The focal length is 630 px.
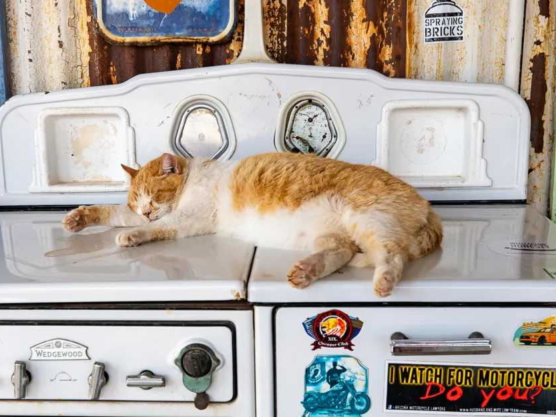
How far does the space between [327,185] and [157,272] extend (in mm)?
514

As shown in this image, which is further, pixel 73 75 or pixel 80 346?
pixel 73 75

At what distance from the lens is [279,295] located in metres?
1.16

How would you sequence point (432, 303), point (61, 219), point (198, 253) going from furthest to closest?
point (61, 219), point (198, 253), point (432, 303)

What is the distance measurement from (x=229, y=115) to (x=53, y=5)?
64 cm

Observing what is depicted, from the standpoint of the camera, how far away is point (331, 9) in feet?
6.37

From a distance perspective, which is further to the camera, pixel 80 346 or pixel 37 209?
pixel 37 209

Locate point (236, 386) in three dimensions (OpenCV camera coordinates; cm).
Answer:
(-8, 34, 120)

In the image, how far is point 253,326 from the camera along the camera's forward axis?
119 centimetres

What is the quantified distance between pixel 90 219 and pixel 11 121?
0.44 meters

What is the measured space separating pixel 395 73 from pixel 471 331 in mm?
1018

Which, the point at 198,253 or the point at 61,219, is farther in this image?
the point at 61,219

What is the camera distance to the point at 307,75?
1.85 metres

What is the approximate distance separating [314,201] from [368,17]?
704mm

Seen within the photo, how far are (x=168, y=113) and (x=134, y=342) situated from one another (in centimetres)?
87

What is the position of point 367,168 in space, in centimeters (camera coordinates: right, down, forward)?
(22, -10, 163)

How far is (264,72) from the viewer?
1.84m

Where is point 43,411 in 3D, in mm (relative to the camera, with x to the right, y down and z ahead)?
(-464, 401, 1202)

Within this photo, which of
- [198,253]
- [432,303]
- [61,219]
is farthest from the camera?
[61,219]

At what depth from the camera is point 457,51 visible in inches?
77.3

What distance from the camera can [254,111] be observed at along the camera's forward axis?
1.86 metres

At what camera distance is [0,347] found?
3.87 ft

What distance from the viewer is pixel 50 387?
1.19 m
